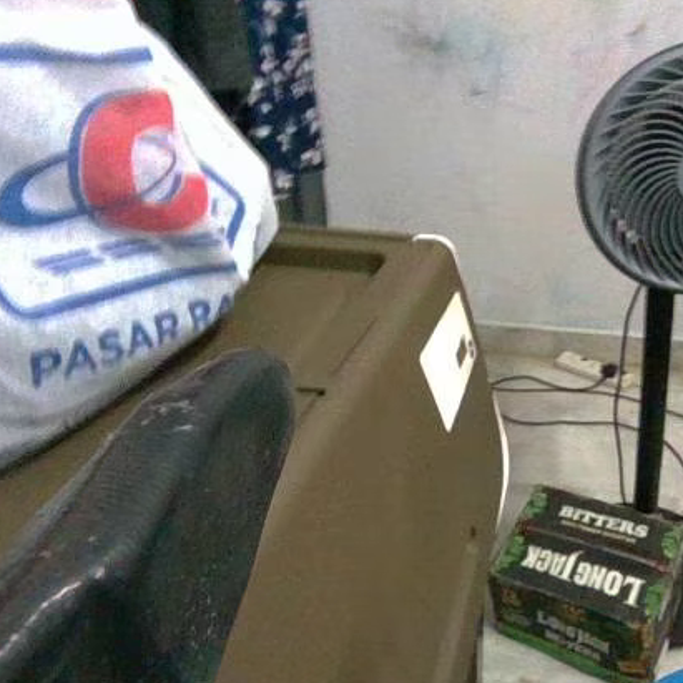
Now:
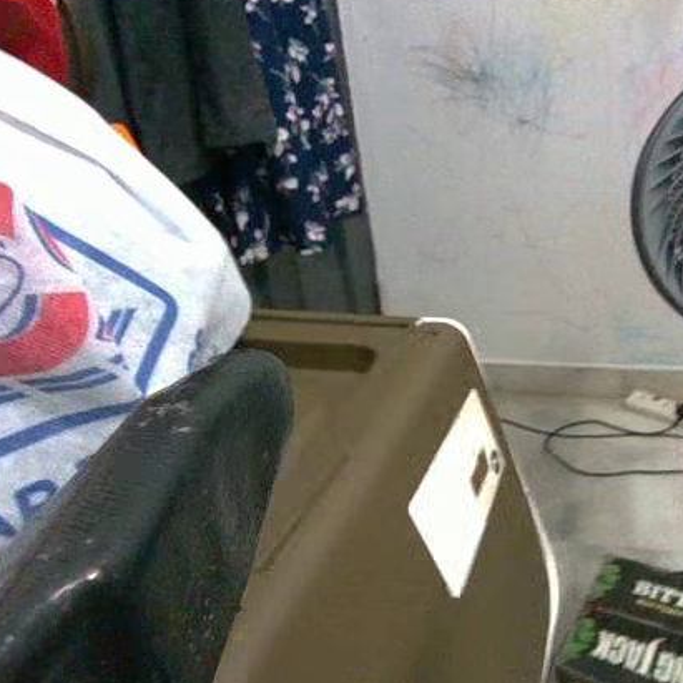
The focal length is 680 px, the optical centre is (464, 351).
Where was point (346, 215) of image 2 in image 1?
[309, 168]
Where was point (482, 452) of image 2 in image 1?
[463, 339]
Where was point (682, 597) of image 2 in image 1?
[599, 518]
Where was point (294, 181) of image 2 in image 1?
[266, 130]
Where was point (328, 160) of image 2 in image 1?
[295, 113]
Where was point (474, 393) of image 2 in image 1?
[458, 294]
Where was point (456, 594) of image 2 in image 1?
[447, 429]
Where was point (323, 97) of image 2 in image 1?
[293, 52]
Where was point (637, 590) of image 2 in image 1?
[562, 513]
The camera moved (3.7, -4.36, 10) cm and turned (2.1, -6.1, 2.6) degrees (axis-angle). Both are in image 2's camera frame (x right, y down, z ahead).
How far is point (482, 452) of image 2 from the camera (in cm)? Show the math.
Same point in image 1: (463, 339)
Lens distortion: small
Without the rotation = (463, 339) rotated by (-2.1, 6.1, -2.6) degrees = (536, 362)
Disparity in y = 362 - 452 = -90 px
Pixels from centre = 362 - 351 = 11 px
Depth = (focal length * move down - pixels from centre * move ahead) / disparity = (680 * (-4.36) - 11 * 10) / (-90) = (-2964.8 - 110) / (-90) = -3074.8 / (-90) = 34.2 cm
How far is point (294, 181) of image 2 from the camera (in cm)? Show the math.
Same point in image 1: (266, 130)
Lens distortion: small
Without the rotation = (266, 130) rotated by (-2.1, 6.1, -2.6) degrees = (335, 170)
Disparity in x = 335 - 294 = 41 px
Pixels from centre = 335 - 464 = -129 px
Depth = (focal length * move right - pixels from centre * move ahead) / disparity = (680 * 3.7 - (-129) * 10) / 41 = (2516 - (-1290)) / 41 = 3806 / 41 = 92.8 cm
